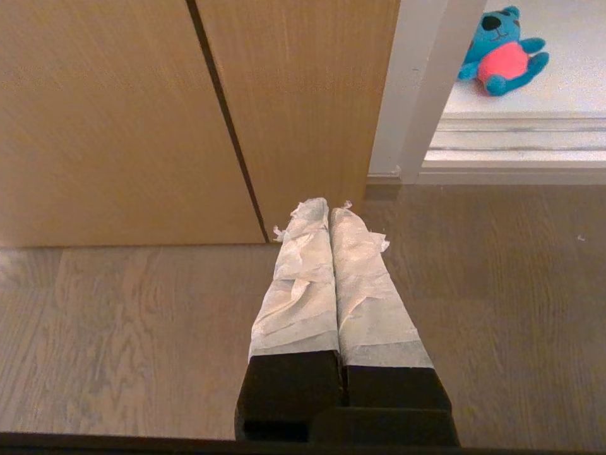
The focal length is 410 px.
1. So is the floor @ (x=513, y=303) further from the camera than 990 mm, would you say? Yes or no?
no
2. which is deeper the point at (x=123, y=423) or the point at (x=472, y=190)
Answer in a sentence.
The point at (x=472, y=190) is the farther one.
3. How much greater is the camera distance to the point at (x=93, y=280) than to the point at (x=192, y=214)? Tell me briefly.
Estimated 113 mm.
4. the depth at the point at (x=600, y=383)? Tell me briefly.
About 660 mm from the camera.
5. I need to know: is the point at (x=31, y=395) over 1500 mm from the camera? Yes or no?
no
6. Guess how far the point at (x=127, y=424) is from the lens. Tell me briefly.
Roughly 656 mm from the viewpoint.
7. how far is it the point at (x=192, y=214) to the floor @ (x=513, y=303)
Tell me briefly.
Straight line: 562 mm.
